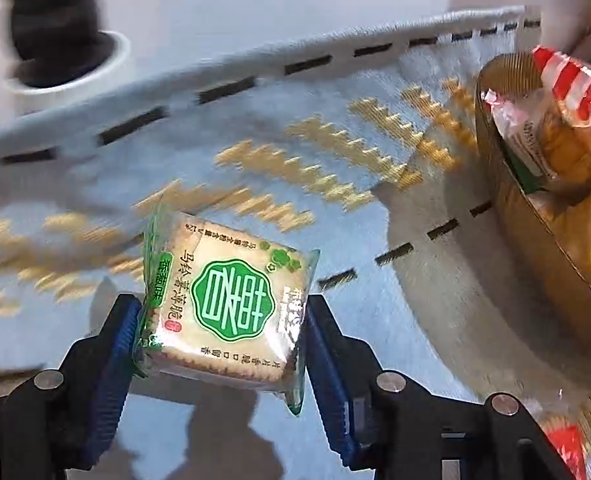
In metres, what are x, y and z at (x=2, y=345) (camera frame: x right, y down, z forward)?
(-0.124, 0.050, 0.136)

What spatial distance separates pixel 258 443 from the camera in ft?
0.488

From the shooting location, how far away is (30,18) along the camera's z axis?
10.7 centimetres

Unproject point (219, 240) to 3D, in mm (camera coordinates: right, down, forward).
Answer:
(-21, 0, 108)

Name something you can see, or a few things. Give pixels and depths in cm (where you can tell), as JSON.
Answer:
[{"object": "gold basket", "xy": [541, 267], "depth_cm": 15.6}, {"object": "patterned blue counter", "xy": [353, 170]}, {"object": "green-labelled cracker pack", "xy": [229, 306], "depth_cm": 10.3}]

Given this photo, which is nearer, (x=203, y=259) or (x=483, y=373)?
(x=203, y=259)

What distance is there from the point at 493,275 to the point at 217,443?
0.169 m

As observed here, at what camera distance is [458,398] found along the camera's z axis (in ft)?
0.554

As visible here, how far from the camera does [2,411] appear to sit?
0.056 meters

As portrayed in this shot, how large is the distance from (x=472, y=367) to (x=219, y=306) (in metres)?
0.142

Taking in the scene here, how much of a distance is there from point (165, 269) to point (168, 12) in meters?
0.185

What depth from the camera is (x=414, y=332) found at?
187 mm

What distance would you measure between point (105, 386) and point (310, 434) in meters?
0.105

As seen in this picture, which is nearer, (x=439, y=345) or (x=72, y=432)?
(x=72, y=432)

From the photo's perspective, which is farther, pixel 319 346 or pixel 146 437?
pixel 146 437

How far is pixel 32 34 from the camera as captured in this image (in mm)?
110

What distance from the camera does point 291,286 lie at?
11.4 centimetres

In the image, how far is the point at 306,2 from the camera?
0.791 ft
